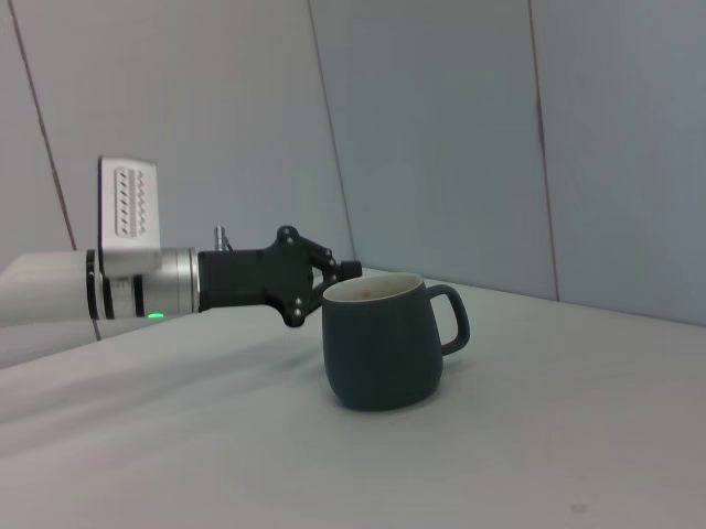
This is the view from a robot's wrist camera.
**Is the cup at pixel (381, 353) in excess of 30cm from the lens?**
Yes.

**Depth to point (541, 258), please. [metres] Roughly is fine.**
0.70m or so.

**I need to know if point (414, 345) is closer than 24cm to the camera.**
No.

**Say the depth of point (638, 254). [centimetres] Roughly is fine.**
About 60cm.

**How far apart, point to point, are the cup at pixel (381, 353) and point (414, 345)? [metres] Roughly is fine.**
approx 0.03m

